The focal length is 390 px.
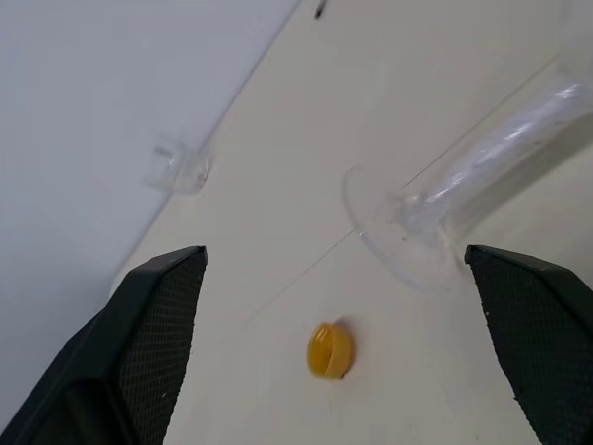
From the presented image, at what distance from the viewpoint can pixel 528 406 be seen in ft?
0.25

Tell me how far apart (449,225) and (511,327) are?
0.388ft

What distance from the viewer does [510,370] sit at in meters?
0.08

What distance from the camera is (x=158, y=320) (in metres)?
0.07

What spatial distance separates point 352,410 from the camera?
212mm

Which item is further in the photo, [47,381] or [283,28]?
[283,28]

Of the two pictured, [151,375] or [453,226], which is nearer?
[151,375]

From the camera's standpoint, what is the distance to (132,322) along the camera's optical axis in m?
0.06

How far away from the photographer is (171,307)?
7.6cm

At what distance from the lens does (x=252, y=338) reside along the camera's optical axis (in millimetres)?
324

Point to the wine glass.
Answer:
(478, 161)

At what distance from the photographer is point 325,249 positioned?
0.29 meters

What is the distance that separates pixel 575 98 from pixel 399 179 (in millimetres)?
102

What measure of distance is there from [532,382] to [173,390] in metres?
0.07

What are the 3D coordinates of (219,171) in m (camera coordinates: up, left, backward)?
(0.070, 0.106, -0.534)

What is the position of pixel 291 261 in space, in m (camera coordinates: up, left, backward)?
(-0.032, 0.004, -0.317)

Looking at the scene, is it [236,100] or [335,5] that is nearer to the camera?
[335,5]
